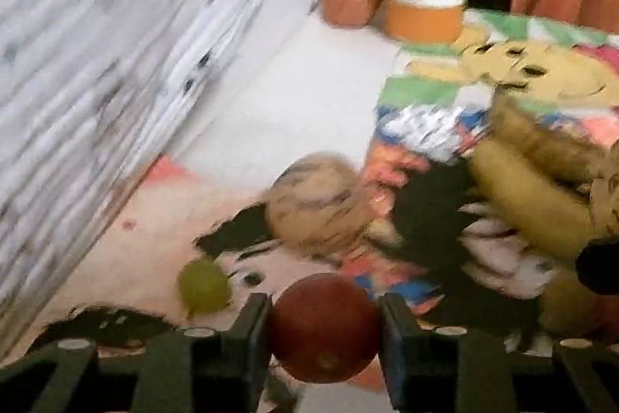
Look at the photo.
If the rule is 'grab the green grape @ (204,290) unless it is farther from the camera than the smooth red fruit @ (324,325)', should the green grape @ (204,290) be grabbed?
No.
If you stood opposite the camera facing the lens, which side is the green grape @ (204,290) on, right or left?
Right.
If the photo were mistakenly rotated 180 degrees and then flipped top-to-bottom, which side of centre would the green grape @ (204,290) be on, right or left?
Right.
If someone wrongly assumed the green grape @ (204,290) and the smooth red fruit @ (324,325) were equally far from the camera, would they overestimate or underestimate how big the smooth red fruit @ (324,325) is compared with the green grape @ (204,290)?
Overestimate.
